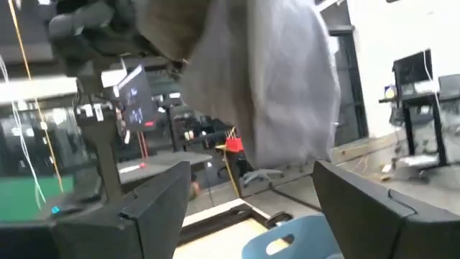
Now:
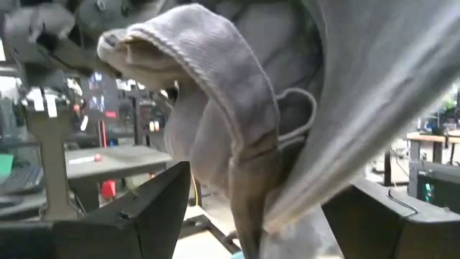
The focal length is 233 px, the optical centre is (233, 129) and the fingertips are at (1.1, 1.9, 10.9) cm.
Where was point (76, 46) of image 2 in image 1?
[113, 32]
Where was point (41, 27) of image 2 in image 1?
[83, 24]
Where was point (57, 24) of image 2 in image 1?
[99, 18]
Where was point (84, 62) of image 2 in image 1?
[118, 47]
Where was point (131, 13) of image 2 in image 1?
out of view
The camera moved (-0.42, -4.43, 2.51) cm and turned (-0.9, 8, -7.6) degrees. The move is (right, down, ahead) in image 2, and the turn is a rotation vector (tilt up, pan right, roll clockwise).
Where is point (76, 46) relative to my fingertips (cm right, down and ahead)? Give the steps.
In image 1: (113, 32)
Lens distortion: small
Without the rotation = (113, 32) rotated by (0.9, -8, 7.6) degrees = (83, 1)
Disparity in y = 1 - 46 = -45 px
Pixels from centre = 1 - 129 = -128 px
Depth = (focal length * move down - pixels from centre * move ahead) / disparity = (233 * (-4.43) - (-128) * 2.51) / (-45) = (-1032.19 - (-321.28)) / (-45) = -710.91 / (-45) = 15.8 cm
Right of the camera: about -10.8 cm
Down from the camera: about -5.7 cm
From the fingertips = (right, down, depth) - fingertips = (-10.8, -5.7, 15.8) - (1.1, 1.9, 10.9) = (-11.9, -7.6, 4.9) cm
Between the fingers? no
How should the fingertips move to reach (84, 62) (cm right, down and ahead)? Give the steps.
In image 1: (118, 47)
Lens distortion: small
Without the rotation = (118, 47) rotated by (0.9, -8, 7.6) degrees = (87, 18)
Disparity in y = 18 - 62 = -44 px
Pixels from centre = 18 - 129 = -111 px
Depth = (focal length * move down - pixels from centre * move ahead) / disparity = (233 * (-4.43) - (-111) * 2.51) / (-44) = (-1032.19 - (-278.61)) / (-44) = -753.58 / (-44) = 17.1 cm
Right of the camera: about -11.1 cm
Down from the camera: about -5.0 cm
From the fingertips = (right, down, depth) - fingertips = (-11.1, -5.0, 17.1) - (1.1, 1.9, 10.9) = (-12.2, -6.9, 6.2) cm
Between the fingers? no
